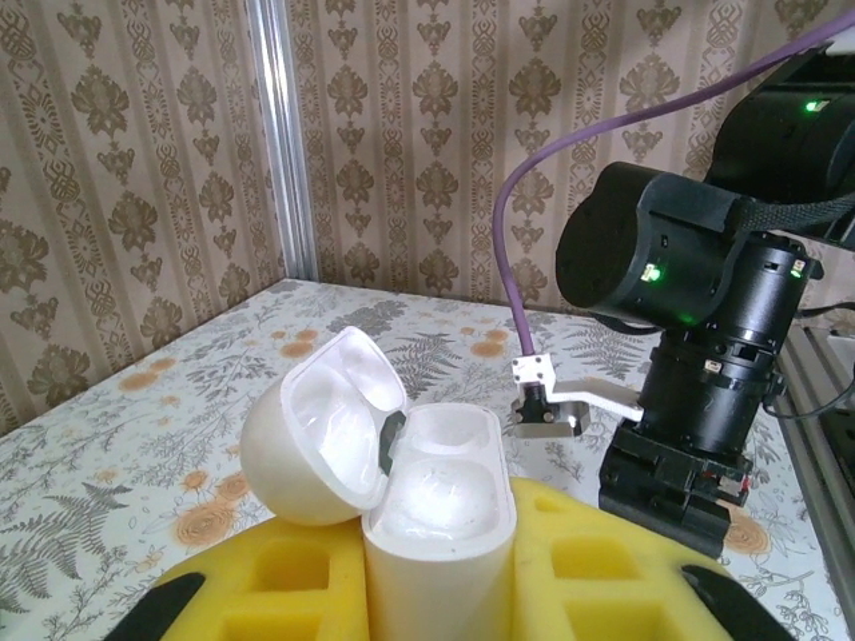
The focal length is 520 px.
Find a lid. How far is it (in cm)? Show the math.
Pixel: (313, 448)
Edge pixels: (283, 377), (379, 501)
Size in the image = √((379 − 283)² + (501 − 377)²) = 157 px
True size ≈ 2.1 cm
Depth = focal length × true size ÷ size in the image = 520 × 2.1 ÷ 157 = 7.0 cm
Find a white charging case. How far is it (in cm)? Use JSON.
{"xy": [437, 517], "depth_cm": 6.8}
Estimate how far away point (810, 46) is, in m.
0.26
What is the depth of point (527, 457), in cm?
46.1
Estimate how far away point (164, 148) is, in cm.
65.7
